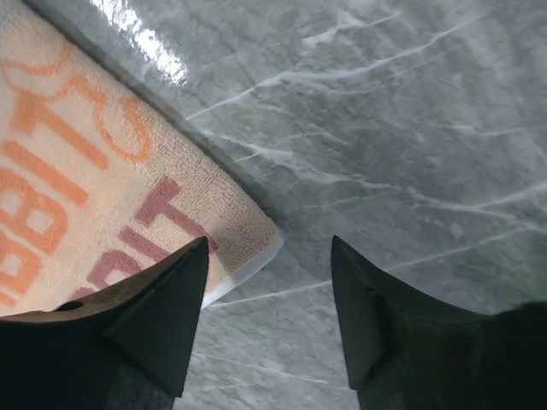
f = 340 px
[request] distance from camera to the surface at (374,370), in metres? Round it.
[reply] 0.08 metres
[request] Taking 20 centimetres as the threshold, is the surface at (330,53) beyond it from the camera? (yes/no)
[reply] no
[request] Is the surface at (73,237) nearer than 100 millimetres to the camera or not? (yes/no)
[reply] no
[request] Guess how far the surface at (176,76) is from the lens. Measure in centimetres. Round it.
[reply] 13 centimetres
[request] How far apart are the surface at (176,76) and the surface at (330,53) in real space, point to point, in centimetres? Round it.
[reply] 6 centimetres
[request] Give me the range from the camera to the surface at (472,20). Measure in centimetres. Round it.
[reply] 12 centimetres
